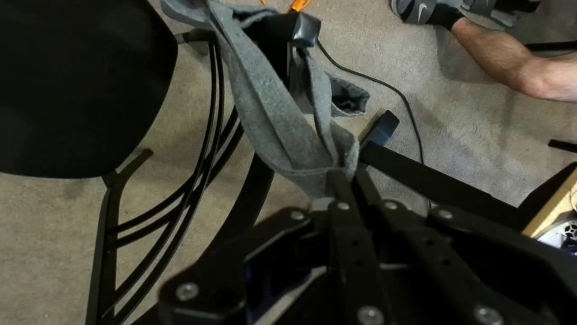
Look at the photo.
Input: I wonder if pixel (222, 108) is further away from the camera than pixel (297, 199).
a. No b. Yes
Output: a
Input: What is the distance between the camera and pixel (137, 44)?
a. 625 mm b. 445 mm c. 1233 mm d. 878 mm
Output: a
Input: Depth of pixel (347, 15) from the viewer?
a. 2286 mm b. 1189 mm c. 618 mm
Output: b
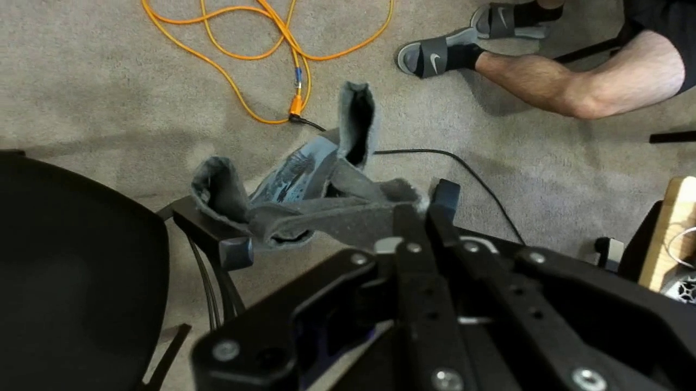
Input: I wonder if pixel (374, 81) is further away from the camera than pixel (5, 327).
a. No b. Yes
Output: b
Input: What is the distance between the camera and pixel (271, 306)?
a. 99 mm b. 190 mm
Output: a
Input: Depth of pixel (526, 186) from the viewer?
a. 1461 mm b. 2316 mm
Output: a
